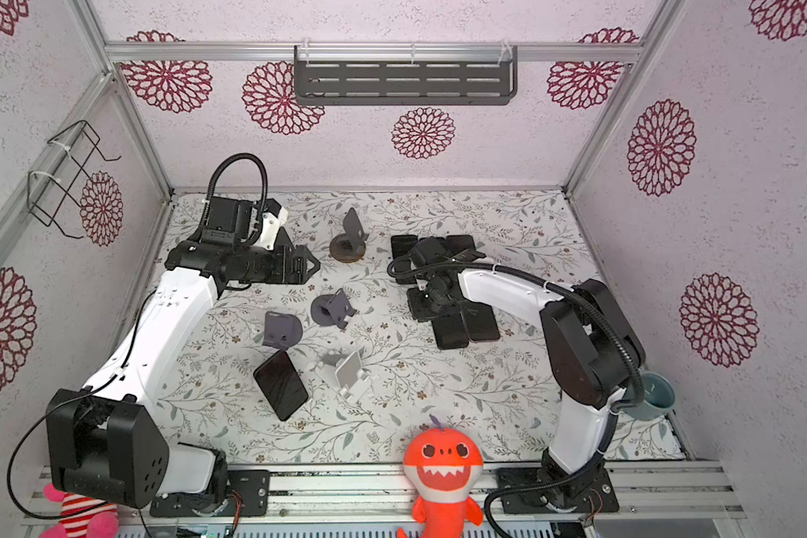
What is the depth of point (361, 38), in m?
0.944
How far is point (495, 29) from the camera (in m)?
0.932
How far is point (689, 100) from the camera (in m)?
0.852
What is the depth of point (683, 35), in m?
0.882
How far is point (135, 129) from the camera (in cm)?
108.0
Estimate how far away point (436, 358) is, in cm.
91.9
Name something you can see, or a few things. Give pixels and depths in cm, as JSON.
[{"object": "front-left phone on white stand", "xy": [280, 383], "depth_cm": 104.1}, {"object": "grey phone stand", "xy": [283, 331], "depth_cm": 90.6}, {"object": "red shark plush toy", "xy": [444, 464], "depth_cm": 70.7}]
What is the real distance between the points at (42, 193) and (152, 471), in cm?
53.4
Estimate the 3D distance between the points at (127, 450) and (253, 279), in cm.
32.7
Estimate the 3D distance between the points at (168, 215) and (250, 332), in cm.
47.4
